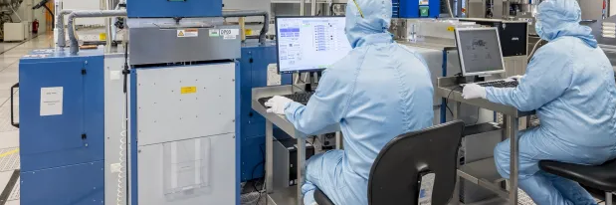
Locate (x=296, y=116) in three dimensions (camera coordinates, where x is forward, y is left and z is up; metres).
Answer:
(1.90, 0.04, -0.05)

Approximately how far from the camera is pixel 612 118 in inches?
88.1

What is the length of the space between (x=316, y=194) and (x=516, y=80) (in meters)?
1.62

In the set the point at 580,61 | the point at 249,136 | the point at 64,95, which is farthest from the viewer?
the point at 249,136

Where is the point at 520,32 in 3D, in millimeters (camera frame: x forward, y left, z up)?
(3170, -1363, 448)

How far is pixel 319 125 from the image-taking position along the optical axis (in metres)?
1.80

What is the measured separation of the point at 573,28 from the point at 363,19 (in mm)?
1155

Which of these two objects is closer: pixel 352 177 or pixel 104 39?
pixel 352 177

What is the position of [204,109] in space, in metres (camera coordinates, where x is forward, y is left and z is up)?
(2.38, 0.48, -0.03)

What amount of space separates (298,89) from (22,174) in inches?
57.3

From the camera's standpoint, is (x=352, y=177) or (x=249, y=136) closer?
(x=352, y=177)

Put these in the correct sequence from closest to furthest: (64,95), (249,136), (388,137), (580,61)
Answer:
(388,137)
(580,61)
(64,95)
(249,136)

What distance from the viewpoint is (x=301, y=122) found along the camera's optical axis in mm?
1843

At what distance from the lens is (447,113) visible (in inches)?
125

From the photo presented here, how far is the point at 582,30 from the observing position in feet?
7.52

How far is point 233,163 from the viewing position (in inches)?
98.5

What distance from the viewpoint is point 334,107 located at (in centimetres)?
173

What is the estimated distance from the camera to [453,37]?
308cm

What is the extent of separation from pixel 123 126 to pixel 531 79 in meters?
1.85

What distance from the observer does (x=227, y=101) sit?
2.43 m

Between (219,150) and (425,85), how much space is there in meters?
1.13

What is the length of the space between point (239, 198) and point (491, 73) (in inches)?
62.4
